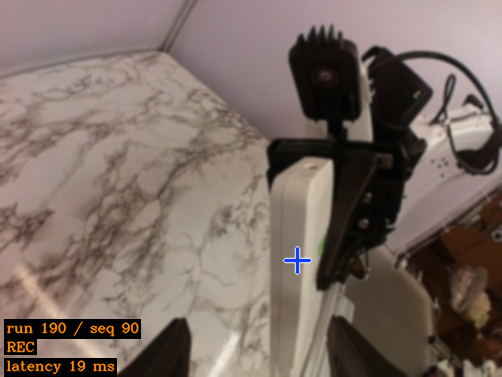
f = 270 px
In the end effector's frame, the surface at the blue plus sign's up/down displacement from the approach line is 0.021m up.
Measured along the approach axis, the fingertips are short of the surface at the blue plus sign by 0.019m.
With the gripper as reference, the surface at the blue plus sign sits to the right.
